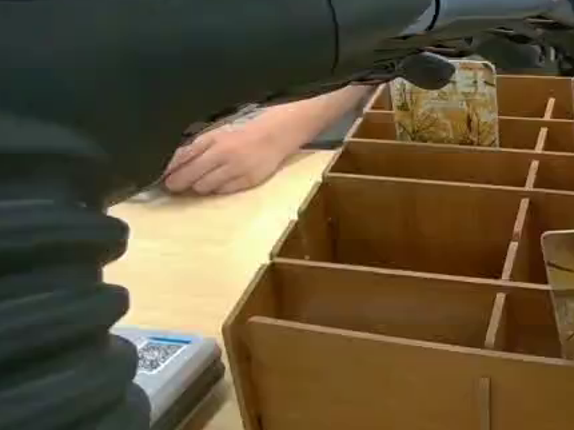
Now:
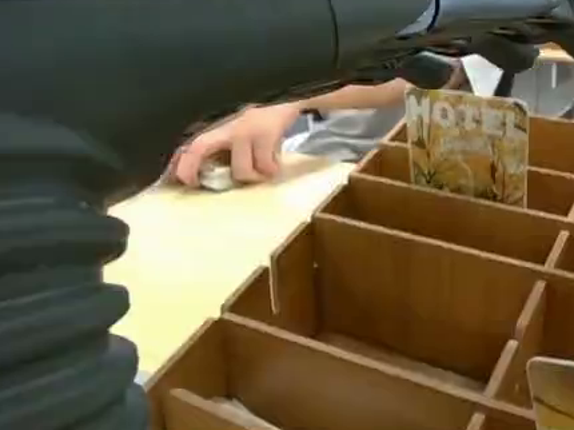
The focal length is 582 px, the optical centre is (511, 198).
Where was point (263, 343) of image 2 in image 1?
[312, 275]
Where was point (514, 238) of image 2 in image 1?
[494, 172]
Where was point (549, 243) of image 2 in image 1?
[525, 171]
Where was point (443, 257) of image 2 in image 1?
[443, 192]
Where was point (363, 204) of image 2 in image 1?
[364, 162]
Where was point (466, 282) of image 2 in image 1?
[464, 209]
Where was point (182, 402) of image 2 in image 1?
[262, 324]
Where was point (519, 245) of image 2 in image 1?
[499, 176]
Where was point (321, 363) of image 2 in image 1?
[366, 282]
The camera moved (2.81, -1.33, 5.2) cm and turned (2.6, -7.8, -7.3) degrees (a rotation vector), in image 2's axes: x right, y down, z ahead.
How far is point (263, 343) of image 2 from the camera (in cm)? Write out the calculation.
Match in image 1: (312, 275)
Lens distortion: small
Corrected for the turn = (312, 275) rotated by (-2.6, 7.8, 7.3) degrees = (387, 278)
Parallax in x = 387 - 263 = 124 px
Pixels from centre = 387 - 511 = -124 px
Depth = (focal length * move right - pixels from centre * move ahead) / parallax = (582 * 2.81 - (-124) * 5.2) / 124 = (1635.42 - (-644.8)) / 124 = 2280.22 / 124 = 18.4 cm
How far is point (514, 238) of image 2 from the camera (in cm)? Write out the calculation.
Match in image 1: (494, 172)
Lens distortion: small
Corrected for the turn = (494, 172) rotated by (-2.6, 7.8, 7.3) degrees = (575, 201)
Parallax in x = 575 - 514 = 61 px
Pixels from centre = 575 - 511 = 64 px
Depth = (focal length * move right - pixels from centre * move ahead) / parallax = (582 * 2.81 - 64 * 5.2) / 61 = (1635.42 - 332.8) / 61 = 1302.62 / 61 = 21.4 cm
